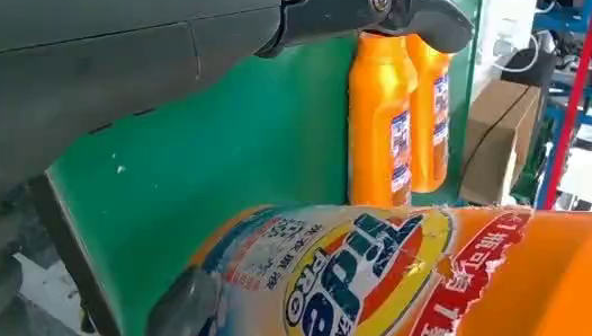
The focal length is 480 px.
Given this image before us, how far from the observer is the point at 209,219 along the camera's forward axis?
406 millimetres

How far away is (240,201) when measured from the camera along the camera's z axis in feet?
1.417

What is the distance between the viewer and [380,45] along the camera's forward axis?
0.489 metres

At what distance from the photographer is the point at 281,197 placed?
485 millimetres

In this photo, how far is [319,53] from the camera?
477 mm
